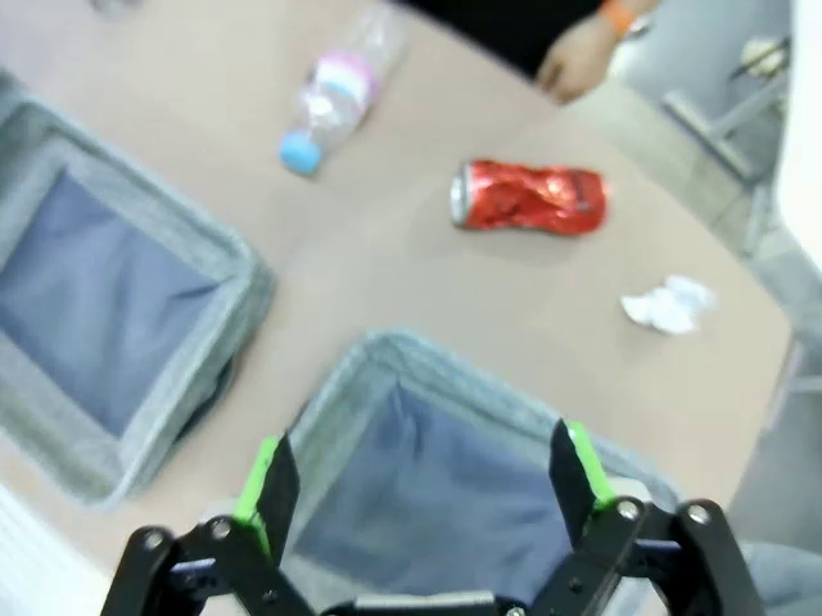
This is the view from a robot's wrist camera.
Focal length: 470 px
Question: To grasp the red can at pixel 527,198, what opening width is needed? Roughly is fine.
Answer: 5 centimeters, roughly.

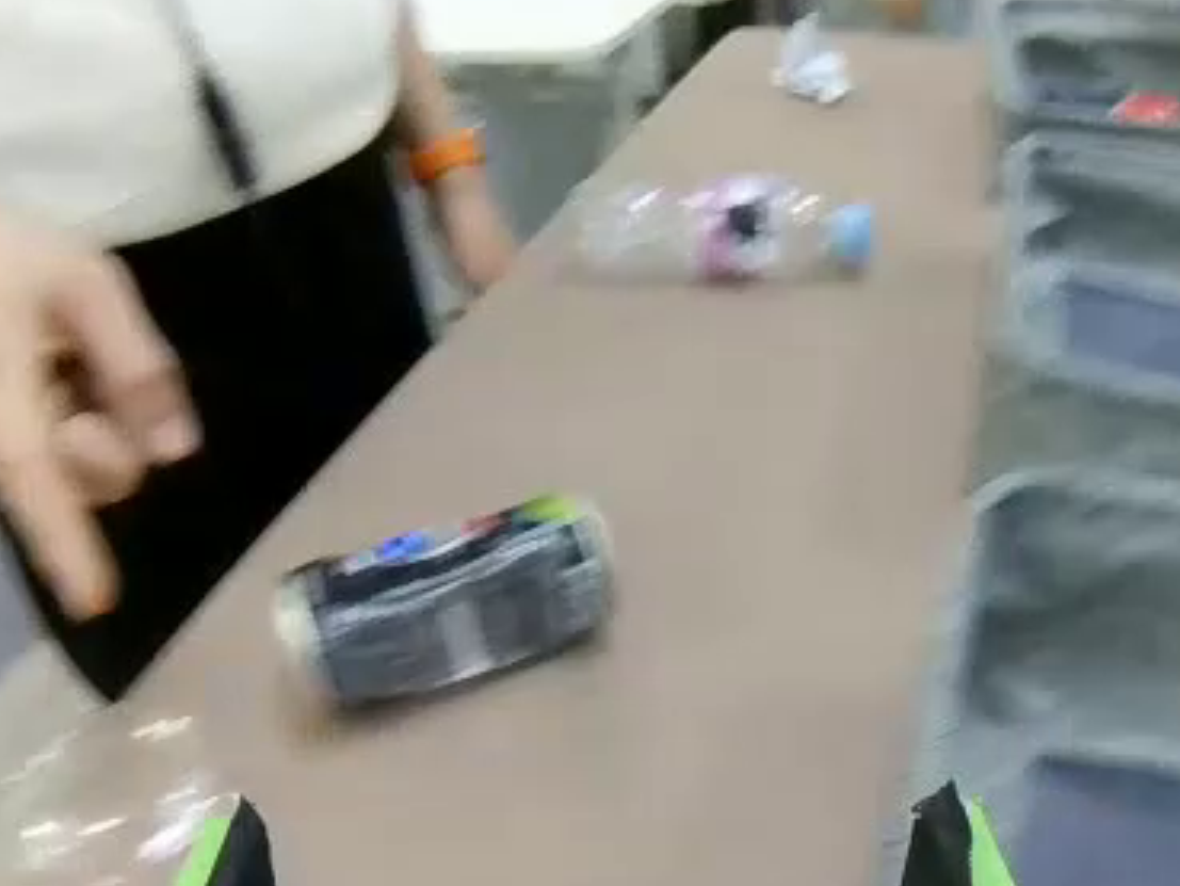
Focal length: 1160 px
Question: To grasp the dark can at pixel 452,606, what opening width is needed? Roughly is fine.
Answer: 6 centimeters, roughly.

